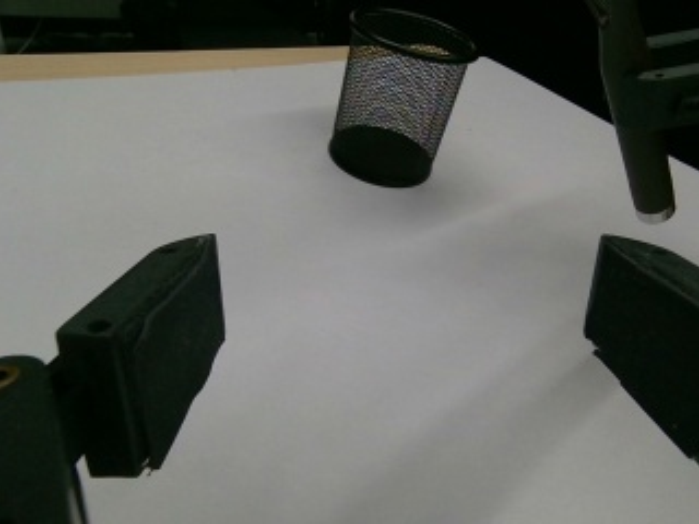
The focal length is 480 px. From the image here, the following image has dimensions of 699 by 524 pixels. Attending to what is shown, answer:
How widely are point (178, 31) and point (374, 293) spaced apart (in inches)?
38.79

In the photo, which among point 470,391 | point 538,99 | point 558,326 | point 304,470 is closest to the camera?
point 304,470

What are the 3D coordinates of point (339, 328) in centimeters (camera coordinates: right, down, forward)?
(-0.5, 3.4, 24.0)

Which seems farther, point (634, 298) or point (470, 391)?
point (470, 391)

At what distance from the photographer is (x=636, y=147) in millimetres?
207

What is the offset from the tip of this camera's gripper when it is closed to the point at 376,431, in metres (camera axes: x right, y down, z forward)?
(-0.004, 0.070, 0.091)

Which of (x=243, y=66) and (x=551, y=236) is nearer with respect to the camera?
(x=551, y=236)

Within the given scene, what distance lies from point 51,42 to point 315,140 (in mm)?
1765

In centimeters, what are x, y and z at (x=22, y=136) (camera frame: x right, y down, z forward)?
(-20.4, -7.9, 30.7)

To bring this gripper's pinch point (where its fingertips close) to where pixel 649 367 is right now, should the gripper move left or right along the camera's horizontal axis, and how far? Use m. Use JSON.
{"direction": "right", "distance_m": 0.036}

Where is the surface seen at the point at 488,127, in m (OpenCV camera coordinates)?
(0.142, -0.137, 0.475)

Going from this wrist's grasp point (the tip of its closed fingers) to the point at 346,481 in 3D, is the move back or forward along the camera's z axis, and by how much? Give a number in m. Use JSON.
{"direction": "forward", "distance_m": 0.072}

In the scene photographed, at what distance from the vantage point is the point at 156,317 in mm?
74

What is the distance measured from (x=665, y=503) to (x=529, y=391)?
2.83 inches

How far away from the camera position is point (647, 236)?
1.231 ft

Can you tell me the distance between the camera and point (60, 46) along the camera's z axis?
172.4cm

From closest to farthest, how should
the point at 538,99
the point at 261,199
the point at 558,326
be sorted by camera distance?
the point at 558,326 < the point at 261,199 < the point at 538,99

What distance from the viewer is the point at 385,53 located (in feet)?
0.95

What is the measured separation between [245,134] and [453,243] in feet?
0.58

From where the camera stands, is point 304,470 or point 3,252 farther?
point 3,252

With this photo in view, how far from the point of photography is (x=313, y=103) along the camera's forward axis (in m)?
0.43

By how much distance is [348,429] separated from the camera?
20.0cm

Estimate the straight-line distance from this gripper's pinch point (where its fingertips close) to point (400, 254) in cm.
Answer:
18.4

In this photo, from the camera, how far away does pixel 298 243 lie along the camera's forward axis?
283 mm

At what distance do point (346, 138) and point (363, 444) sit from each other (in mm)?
219

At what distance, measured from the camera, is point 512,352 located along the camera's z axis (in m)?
0.25

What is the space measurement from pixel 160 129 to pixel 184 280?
0.30 m
